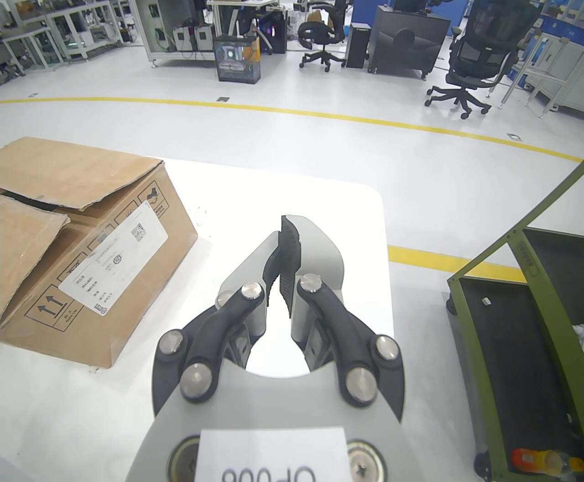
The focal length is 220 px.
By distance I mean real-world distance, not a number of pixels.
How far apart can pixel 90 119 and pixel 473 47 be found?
3.473 metres

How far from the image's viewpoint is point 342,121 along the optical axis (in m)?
1.907

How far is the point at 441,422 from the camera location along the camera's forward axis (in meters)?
0.651

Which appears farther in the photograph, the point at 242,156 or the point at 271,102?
the point at 271,102

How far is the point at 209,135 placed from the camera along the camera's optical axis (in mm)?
1735

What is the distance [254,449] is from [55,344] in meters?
0.285

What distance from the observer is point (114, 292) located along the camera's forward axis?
25.9 centimetres

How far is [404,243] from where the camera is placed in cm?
110.0

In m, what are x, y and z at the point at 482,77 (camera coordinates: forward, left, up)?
(1.757, -1.753, 1.395)

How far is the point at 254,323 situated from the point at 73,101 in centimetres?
350.3

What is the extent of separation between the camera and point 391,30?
2.255 metres

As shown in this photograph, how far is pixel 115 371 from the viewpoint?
27.3 centimetres

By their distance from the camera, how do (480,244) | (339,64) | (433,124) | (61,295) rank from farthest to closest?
1. (339,64)
2. (433,124)
3. (480,244)
4. (61,295)

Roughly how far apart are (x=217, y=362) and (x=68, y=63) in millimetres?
5489

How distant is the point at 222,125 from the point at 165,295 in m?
1.841

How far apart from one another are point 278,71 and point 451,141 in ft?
7.173

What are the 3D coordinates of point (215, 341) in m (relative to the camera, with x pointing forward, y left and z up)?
(0.066, 0.022, -0.033)

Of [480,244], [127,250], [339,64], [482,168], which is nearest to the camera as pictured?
[127,250]

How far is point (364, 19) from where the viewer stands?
8.923ft

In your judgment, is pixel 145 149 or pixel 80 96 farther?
pixel 80 96

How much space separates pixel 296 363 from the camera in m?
0.268

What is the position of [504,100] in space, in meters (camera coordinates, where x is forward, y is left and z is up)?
(2.121, -2.379, 1.443)
